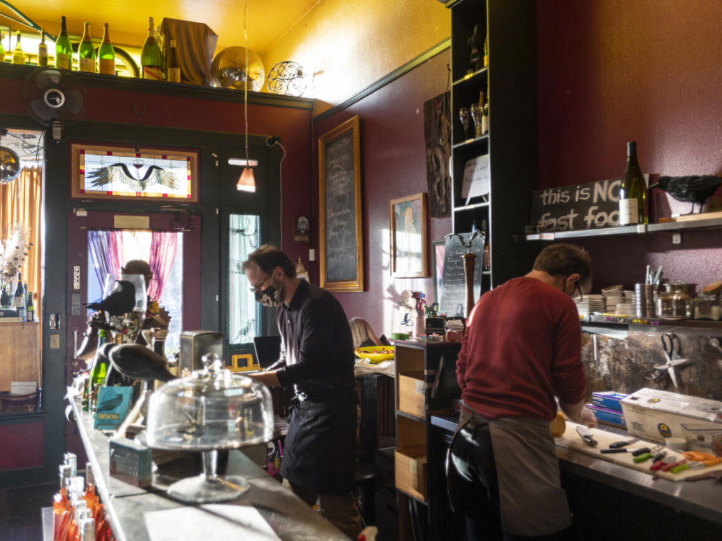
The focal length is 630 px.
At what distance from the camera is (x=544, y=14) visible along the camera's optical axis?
3.39m

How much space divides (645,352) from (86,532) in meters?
2.29

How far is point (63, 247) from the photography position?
17.3 ft

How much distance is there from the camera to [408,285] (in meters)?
4.58

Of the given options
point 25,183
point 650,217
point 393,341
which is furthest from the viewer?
point 25,183

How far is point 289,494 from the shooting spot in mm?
1568

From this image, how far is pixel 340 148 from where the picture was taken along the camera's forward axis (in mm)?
5573

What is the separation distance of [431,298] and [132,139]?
10.2ft

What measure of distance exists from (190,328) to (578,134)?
384cm

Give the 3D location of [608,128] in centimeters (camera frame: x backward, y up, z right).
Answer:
(-304, 69, 120)

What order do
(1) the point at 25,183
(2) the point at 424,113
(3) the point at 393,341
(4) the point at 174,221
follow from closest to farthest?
(3) the point at 393,341, (2) the point at 424,113, (4) the point at 174,221, (1) the point at 25,183

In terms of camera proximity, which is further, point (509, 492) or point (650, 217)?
point (650, 217)

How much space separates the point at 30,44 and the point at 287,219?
12.3 ft

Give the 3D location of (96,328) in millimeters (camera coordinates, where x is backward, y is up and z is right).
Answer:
(-2494, -230, -1057)

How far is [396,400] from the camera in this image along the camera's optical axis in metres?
3.34

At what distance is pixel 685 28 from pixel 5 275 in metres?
5.89

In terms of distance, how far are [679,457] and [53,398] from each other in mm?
4776

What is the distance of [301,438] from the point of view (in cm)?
283

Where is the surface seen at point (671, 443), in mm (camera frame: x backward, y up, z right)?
(-2261, -621, 1116)

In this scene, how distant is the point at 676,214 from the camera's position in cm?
268

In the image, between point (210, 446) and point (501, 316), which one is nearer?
point (210, 446)

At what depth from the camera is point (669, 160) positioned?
273cm

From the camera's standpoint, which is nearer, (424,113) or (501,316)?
(501,316)
